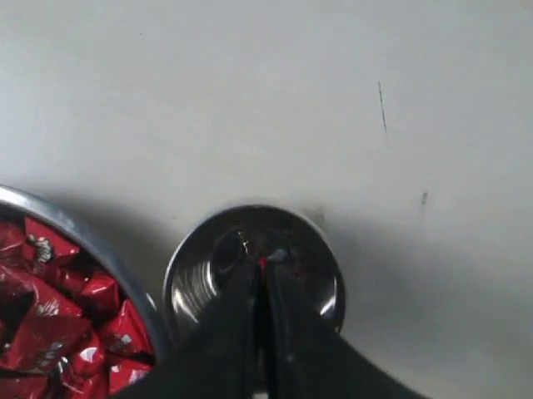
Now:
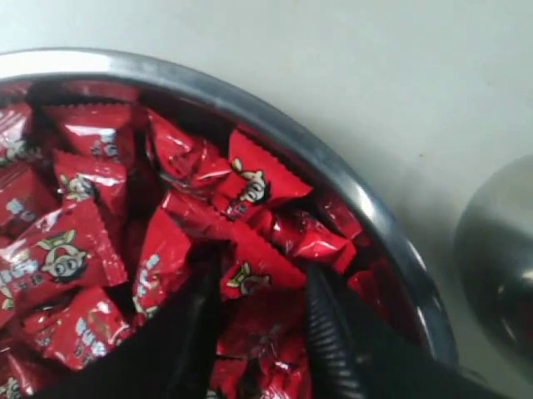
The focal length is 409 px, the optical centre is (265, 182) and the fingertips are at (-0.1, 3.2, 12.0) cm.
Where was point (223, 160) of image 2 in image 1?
[22, 236]
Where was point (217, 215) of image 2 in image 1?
[27, 275]
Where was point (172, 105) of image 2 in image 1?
out of view
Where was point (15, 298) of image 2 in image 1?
out of view
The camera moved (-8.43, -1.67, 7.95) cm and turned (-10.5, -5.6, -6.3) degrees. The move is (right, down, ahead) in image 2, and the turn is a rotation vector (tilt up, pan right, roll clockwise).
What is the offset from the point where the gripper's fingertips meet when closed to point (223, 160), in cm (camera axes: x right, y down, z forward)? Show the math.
Same point in image 1: (22, 236)
Lens distortion: small
With the camera's turn undone = (22, 236) rotated by (10.5, 5.6, 6.3) degrees = (73, 137)
Disparity in x = 73 − 223 = -150 px
Pixels from centre = 73 − 265 = -192 px
Depth = (focal length × move right − pixels from centre × move ahead) ÷ disparity = (409 × (-8.43) − (-192) × 7.95) ÷ (-150) = (-3447.87 − (-1526.4)) ÷ (-150) = -1921.47 ÷ (-150) = 12.8 cm
Right of the camera = (x − centre x) × depth ÷ focal length = (223 − 265) × 12.8 ÷ 409 = -1.3 cm
Down from the camera = (y − centre y) × depth ÷ focal length = (160 − 182) × 12.8 ÷ 409 = -0.7 cm
Offset = (right, down, depth) − fingertips = (-1.3, -0.7, 12.8) − (-0.1, 3.2, 12.0) = (-1.2, -3.9, 0.8) cm
If I closed now, would that point be between the fingertips? no
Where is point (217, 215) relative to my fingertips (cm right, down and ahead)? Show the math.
Same point in image 1: (27, 275)
Lens distortion: small
With the camera's turn undone = (27, 275) rotated by (10.5, 5.6, 6.3) degrees = (77, 173)
Disparity in x = 77 − 217 = -140 px
Pixels from centre = 77 − 265 = -188 px
Depth = (focal length × move right − pixels from centre × move ahead) ÷ disparity = (409 × (-8.43) − (-188) × 7.95) ÷ (-140) = (-3447.87 − (-1494.6)) ÷ (-140) = -1953.27 ÷ (-140) = 14.0 cm
Right of the camera = (x − centre x) × depth ÷ focal length = (217 − 265) × 14.0 ÷ 409 = -1.6 cm
Down from the camera = (y − centre y) × depth ÷ focal length = (215 − 182) × 14.0 ÷ 409 = 1.1 cm
Offset = (right, down, depth) − fingertips = (-1.6, 1.1, 14.0) − (-0.1, 3.2, 12.0) = (-1.5, -2.1, 2.0) cm
If I closed now, would that point be between the fingertips? no
